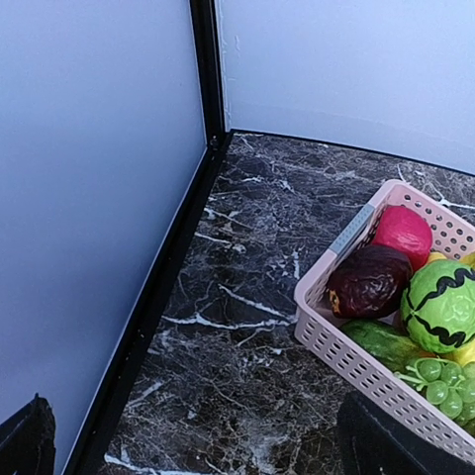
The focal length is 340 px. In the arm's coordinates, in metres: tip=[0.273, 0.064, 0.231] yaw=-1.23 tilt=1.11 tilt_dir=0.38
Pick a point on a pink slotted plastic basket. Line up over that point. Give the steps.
Pink slotted plastic basket: pixel (456, 237)
Going straight down, the gripper lands at: (219, 456)
Error right in the picture ≈ 0.283 m
Error up in the picture ≈ 0.173 m
Picture right, in the arm's axes = (cos(yaw), sin(yaw)) = (cos(-1.23), sin(-1.23)) = (0.334, -0.942)
Picture up, in the arm's axes = (-sin(yaw), cos(yaw)) = (0.942, 0.334)
Move = error right × picture right + error up × picture up = 0.283 × (0.334, -0.942) + 0.173 × (0.942, 0.334) = (0.257, -0.209) m
Target = tip + move = (0.273, 0.064) + (0.257, -0.209) = (0.530, -0.145) m
Length of the move = √(0.257² + (-0.209)²) = 0.331 m
Lined up already (within 0.02 m)? 0.331 ≥ 0.02, so no
